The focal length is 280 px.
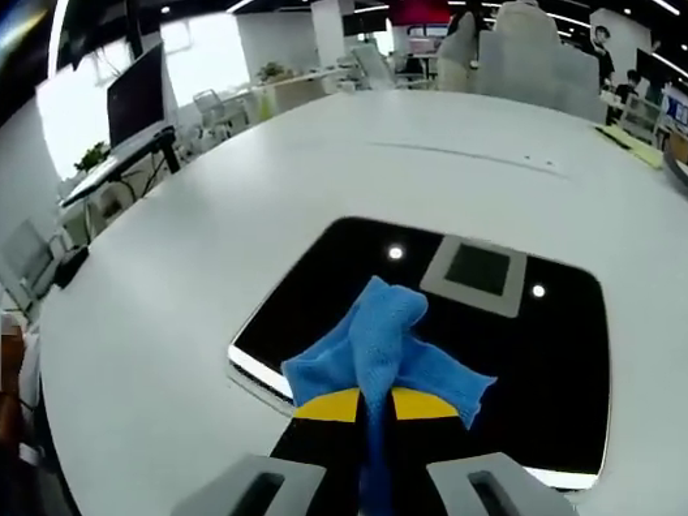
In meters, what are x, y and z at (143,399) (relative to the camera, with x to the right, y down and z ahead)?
(-0.149, 0.100, 0.141)

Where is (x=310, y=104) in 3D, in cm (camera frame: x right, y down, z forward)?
(-12.0, -52.2, 83.1)

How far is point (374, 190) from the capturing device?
0.29 m

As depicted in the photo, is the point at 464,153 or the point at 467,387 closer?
the point at 467,387

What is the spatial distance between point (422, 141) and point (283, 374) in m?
0.38

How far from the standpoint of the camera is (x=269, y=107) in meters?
3.31

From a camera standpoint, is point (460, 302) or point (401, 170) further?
point (401, 170)

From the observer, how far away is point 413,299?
0.423ft

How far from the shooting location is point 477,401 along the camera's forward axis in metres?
0.11

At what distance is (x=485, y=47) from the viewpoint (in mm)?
646

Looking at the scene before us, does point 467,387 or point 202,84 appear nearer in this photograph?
point 467,387

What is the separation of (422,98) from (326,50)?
580.8 cm

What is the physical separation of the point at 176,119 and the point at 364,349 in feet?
16.44

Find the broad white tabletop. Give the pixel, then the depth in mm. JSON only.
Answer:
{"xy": [163, 339], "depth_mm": 181}

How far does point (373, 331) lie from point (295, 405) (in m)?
0.06

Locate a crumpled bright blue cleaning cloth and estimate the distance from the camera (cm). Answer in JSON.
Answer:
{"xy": [378, 345], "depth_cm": 11.3}

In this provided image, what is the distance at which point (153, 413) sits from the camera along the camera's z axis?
0.13m

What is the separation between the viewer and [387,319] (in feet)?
0.40

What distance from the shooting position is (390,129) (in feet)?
1.48
